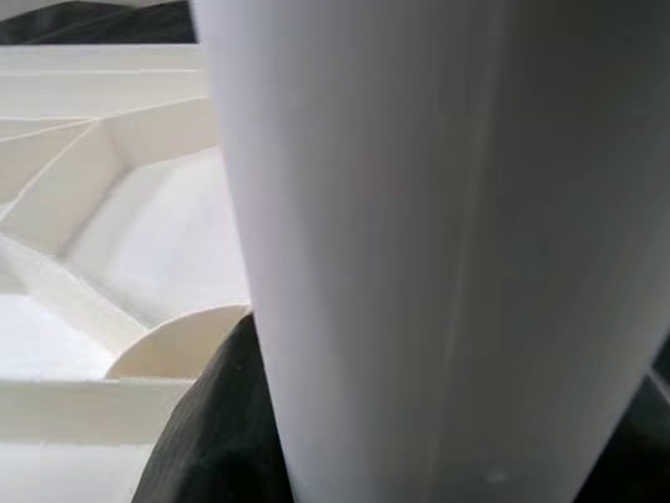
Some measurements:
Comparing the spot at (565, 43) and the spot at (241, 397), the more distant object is the spot at (241, 397).
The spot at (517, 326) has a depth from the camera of 4.9 cm.
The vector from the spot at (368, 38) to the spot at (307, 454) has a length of 4.5 cm.
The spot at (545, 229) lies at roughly 4.4 cm from the camera.
